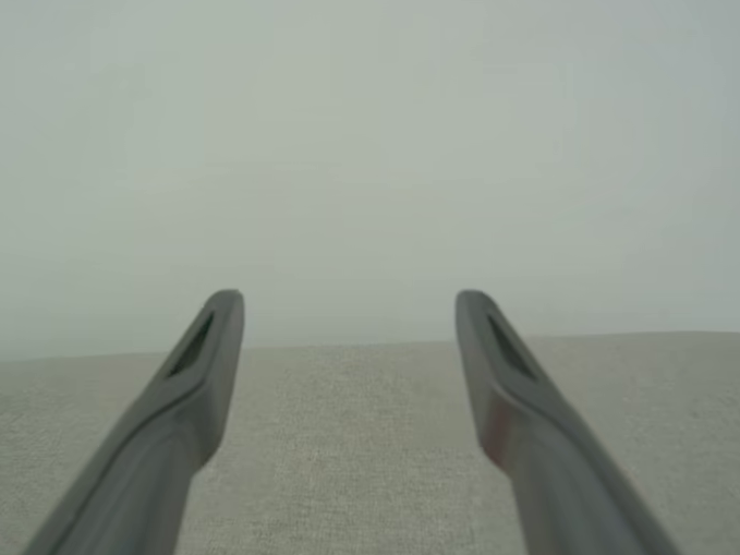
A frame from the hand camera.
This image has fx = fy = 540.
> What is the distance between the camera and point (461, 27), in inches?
21.9 inches
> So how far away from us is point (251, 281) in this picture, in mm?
666 millimetres
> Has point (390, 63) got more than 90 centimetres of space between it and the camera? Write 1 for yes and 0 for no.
0
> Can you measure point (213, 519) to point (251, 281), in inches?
15.5 inches
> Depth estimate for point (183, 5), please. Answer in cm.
56.7 centimetres
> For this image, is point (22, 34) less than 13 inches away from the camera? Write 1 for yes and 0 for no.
0
